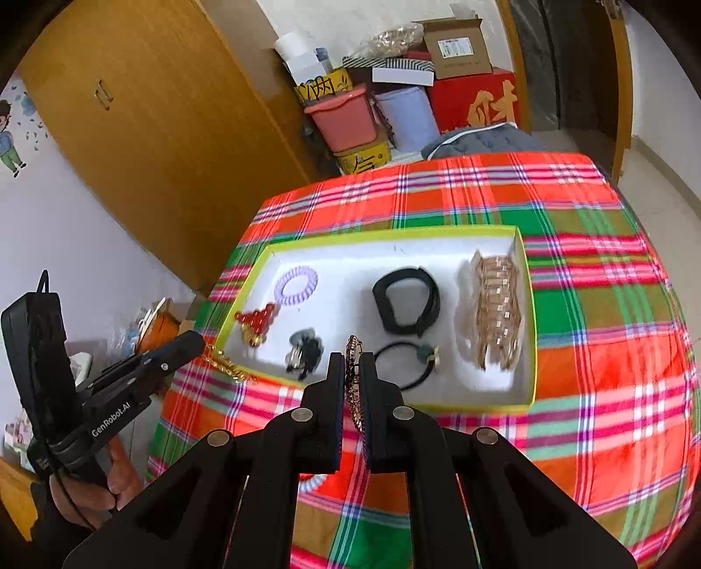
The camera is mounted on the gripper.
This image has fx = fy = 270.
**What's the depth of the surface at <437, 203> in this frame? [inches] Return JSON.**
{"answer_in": 11.6}

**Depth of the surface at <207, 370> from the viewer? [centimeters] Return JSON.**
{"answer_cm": 27.9}

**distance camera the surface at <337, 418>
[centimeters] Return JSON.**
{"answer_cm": 7.7}

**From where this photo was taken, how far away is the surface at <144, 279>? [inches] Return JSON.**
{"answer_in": 36.5}

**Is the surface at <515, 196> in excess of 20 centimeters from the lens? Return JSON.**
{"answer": true}

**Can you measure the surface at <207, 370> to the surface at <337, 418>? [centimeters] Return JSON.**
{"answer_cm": 26.5}

